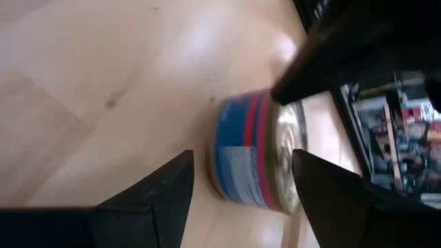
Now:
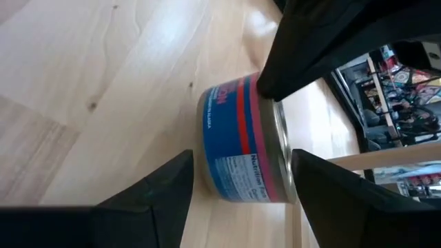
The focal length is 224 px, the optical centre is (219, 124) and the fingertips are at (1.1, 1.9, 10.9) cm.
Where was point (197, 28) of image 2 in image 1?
[229, 44]
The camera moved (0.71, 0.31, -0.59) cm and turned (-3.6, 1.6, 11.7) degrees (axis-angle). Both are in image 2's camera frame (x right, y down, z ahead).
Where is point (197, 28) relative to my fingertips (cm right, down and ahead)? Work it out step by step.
Same point in image 1: (229, 44)
Lens distortion: small
With the camera's turn undone = (229, 44) rotated by (3.6, -1.6, -11.7) degrees = (205, 28)
Shift in x = 205 - 197 = 8 px, too small to triangulate
Estimated depth ≈ 19.7 cm
Right of the camera = (x - centre x) * depth / focal length = (197 - 219) * 19.7 / 224 = -1.9 cm
Down from the camera = (y - centre y) * depth / focal length = (28 - 124) * 19.7 / 224 = -8.4 cm
Offset = (right, down, depth) - fingertips = (-1.9, -8.4, 19.7) - (1.1, 1.9, 10.9) = (-3.0, -10.3, 8.8) cm
Between the fingers? no
